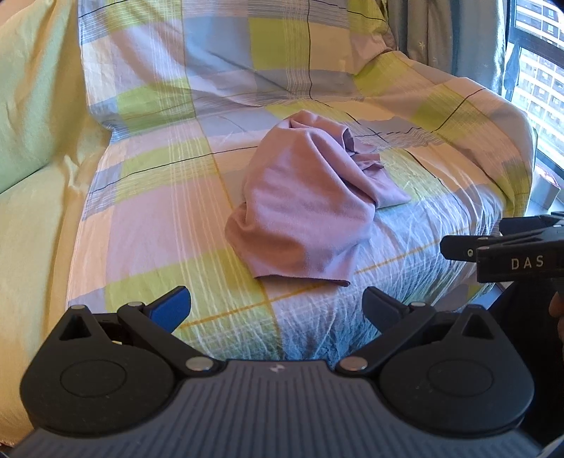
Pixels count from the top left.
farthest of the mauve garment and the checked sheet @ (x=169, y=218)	checked sheet
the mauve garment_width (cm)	15.9
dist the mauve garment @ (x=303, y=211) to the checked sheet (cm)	16.8
